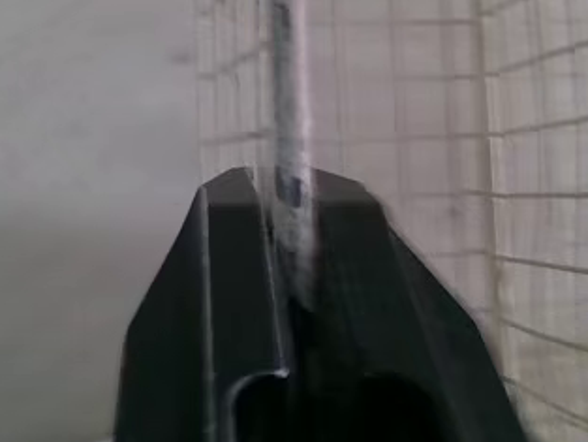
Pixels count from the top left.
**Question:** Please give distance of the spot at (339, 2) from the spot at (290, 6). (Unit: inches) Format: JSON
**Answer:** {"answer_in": 4.9}

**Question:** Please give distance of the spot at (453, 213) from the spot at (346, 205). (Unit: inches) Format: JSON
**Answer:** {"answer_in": 4.9}

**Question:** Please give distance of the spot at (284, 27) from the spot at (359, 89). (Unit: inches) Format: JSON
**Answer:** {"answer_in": 4.8}

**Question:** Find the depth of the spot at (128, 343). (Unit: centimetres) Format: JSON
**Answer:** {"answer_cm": 6.5}

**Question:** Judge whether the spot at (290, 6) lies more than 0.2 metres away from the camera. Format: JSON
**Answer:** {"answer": false}

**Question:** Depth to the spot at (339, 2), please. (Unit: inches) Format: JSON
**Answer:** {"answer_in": 7.3}

